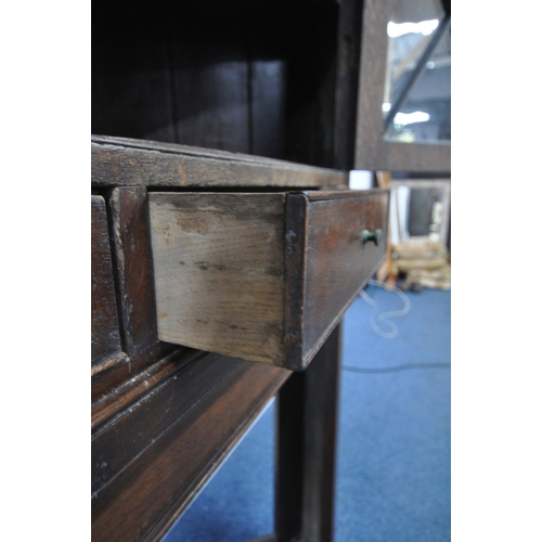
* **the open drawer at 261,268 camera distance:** 52 cm
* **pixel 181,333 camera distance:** 58 cm
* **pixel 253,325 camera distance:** 54 cm
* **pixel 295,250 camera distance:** 50 cm
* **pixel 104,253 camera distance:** 52 cm
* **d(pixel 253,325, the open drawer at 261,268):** 6 cm
